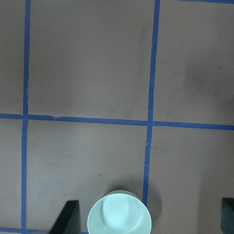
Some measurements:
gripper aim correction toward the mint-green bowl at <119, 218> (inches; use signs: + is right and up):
-1.5, -6.9
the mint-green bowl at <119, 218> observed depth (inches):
18.7
